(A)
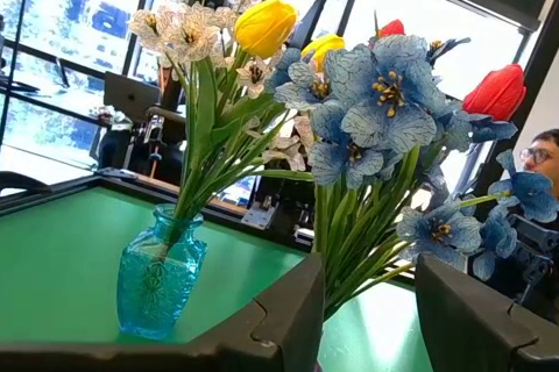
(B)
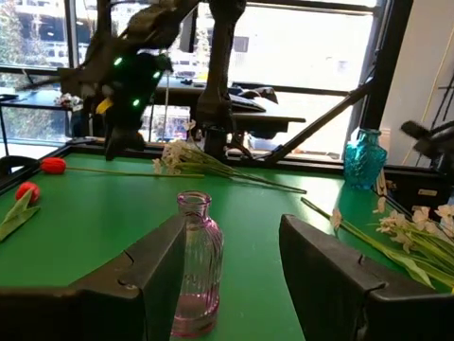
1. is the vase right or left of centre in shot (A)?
Left
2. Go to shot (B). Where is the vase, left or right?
Right
